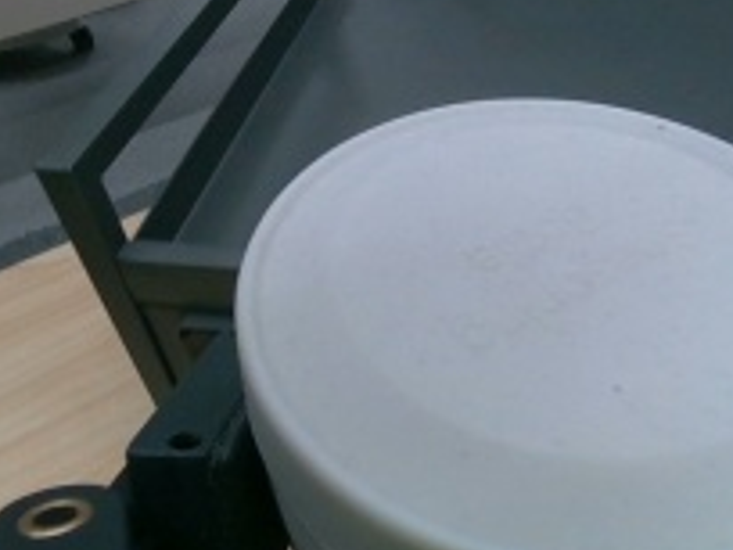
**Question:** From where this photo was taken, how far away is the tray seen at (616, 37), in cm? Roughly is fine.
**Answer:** Roughly 36 centimeters.

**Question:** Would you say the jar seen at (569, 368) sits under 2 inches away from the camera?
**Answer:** Nope.

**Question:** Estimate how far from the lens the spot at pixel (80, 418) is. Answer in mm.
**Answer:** Roughly 400 millimeters.

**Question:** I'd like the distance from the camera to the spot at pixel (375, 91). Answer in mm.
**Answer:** Roughly 352 millimeters.

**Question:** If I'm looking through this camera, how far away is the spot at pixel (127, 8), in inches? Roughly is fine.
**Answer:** Roughly 82 inches.

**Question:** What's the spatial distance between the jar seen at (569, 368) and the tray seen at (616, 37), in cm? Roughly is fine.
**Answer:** Roughly 34 centimeters.

